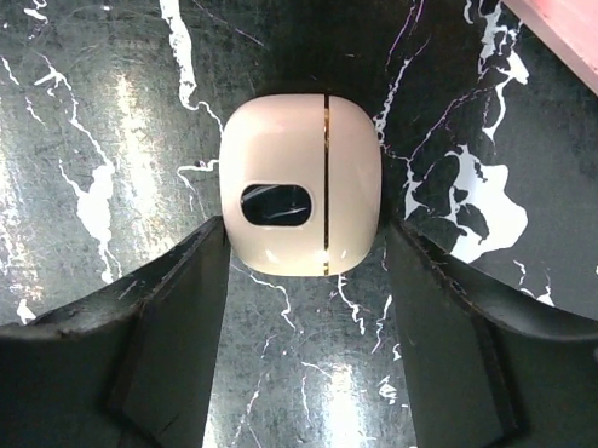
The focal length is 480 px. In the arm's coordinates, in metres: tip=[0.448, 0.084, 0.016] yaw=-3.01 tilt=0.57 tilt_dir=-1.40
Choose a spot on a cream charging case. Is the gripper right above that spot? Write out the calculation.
Cream charging case: pixel (298, 154)
Going straight down, the gripper lands at: (304, 226)
Offset right in the picture ≈ 0.000 m
Offset up in the picture ≈ 0.029 m
Picture right, in the arm's axes = (cos(yaw), sin(yaw)) = (cos(-3.01), sin(-3.01)) = (-0.991, -0.131)
Picture up, in the arm's axes = (-sin(yaw), cos(yaw)) = (0.131, -0.991)
Move = offset right × picture right + offset up × picture up = 0.000 × (-0.991, -0.131) + 0.029 × (0.131, -0.991) = (0.004, -0.029) m
Goal = tip + move = (0.448, 0.084) + (0.004, -0.029) = (0.452, 0.055) m
Length of the move = √(0.004² + (-0.029)²) = 0.029 m
Lined up (within 0.02 m)? 0.029 ≥ 0.02, so no
